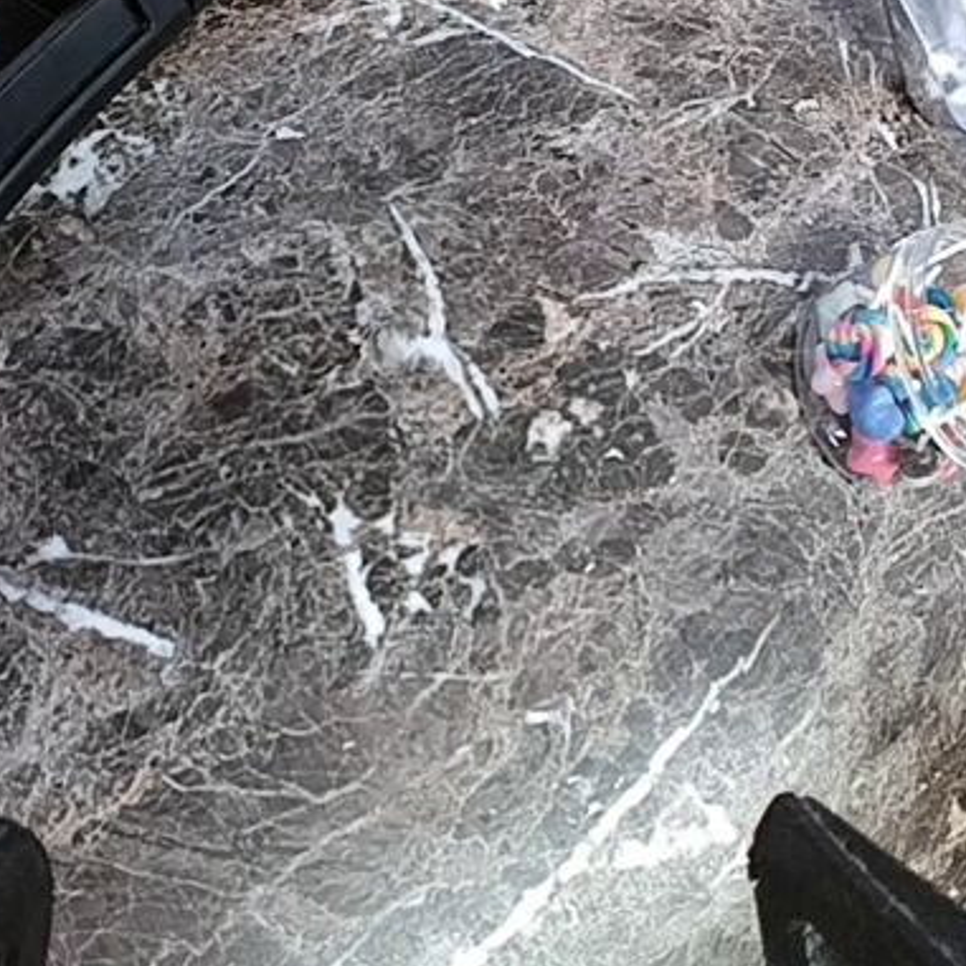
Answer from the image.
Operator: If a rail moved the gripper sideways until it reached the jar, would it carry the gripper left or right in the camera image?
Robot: right
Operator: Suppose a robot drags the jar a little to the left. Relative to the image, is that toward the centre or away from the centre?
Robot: toward the centre
